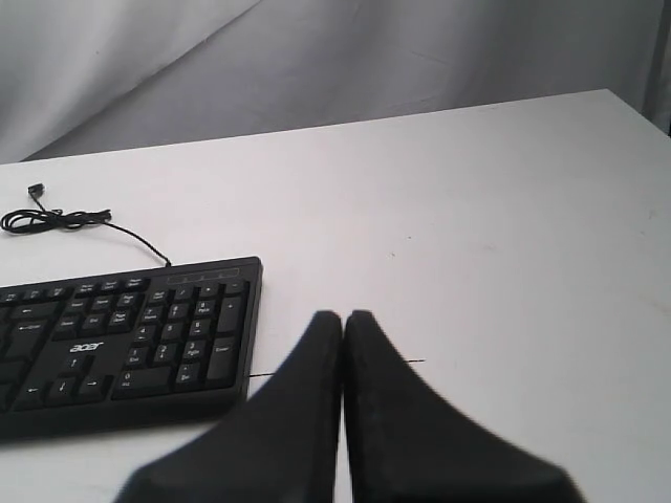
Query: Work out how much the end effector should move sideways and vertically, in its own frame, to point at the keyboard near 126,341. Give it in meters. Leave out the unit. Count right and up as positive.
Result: [-0.142, -0.123]
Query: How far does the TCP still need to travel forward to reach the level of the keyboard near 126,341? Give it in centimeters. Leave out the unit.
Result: 20.9
